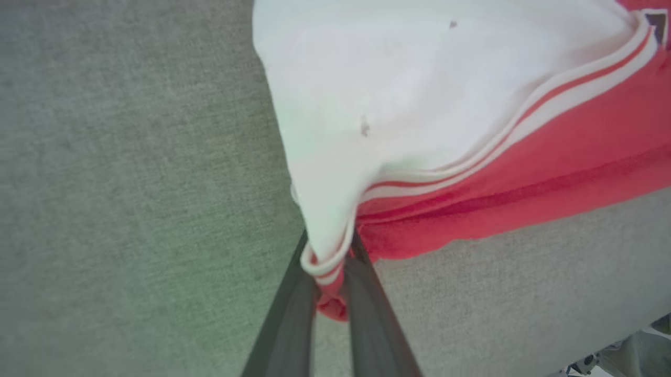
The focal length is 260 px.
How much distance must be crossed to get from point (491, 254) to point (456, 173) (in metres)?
0.059

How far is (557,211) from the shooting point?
0.131 metres

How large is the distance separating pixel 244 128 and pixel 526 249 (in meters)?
0.159

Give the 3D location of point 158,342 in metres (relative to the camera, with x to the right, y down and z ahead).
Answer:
(-0.083, 0.077, 0.119)

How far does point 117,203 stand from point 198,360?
3.36 inches

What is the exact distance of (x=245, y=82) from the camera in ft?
0.328

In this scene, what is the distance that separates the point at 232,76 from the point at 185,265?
0.084 m

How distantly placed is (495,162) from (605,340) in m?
0.196

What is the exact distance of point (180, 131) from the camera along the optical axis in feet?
0.333

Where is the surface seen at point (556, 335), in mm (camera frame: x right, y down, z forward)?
(151, 105, 166)

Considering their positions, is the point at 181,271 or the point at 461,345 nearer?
the point at 181,271

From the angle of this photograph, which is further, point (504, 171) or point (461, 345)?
point (461, 345)

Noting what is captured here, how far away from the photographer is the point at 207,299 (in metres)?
0.118

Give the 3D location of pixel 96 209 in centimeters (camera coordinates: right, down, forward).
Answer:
(-9.8, 1.2, 10.3)

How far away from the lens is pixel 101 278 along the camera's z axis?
0.357 ft

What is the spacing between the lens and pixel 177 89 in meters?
0.098

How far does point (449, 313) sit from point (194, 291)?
133 mm

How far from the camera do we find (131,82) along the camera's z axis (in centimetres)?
9.4

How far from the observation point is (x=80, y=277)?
0.107 m

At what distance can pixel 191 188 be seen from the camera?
0.353 ft
